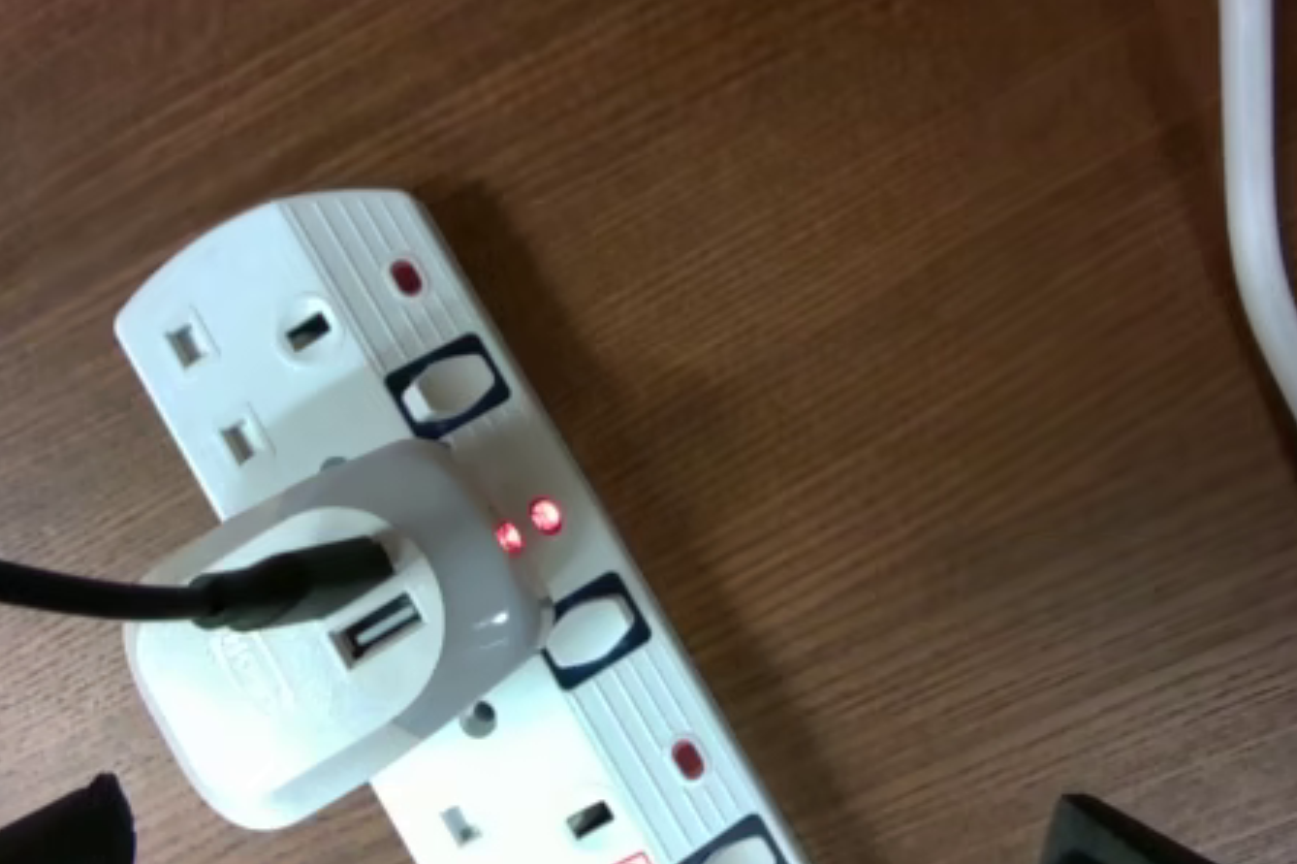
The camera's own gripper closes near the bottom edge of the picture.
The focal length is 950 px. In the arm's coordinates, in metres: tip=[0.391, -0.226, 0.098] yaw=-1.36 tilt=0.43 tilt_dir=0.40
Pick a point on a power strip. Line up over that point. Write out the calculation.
Power strip: at (580, 810)
Spot straight below the gripper: (626, 673)
Gap right in the picture: about -0.009 m
Gap up in the picture: about -0.026 m
Picture right, in the arm's axes = (cos(yaw), sin(yaw)) = (cos(-1.36), sin(-1.36)) = (0.209, -0.978)
Picture up, in the arm's axes = (-sin(yaw), cos(yaw)) = (0.978, 0.209)
Move = gap right * picture right + gap up * picture up = -0.009 * (0.209, -0.978) + (-0.026) * (0.978, 0.209) = (-0.027, 0.003) m
Target = tip + move = (0.391, -0.226) + (-0.027, 0.003) = (0.364, -0.223) m
Distance to move = sqrt((-0.027)^2 + 0.003^2) = 0.027 m
Lined up to begin with (within 0.02 m)? 0.027 >= 0.02, so no
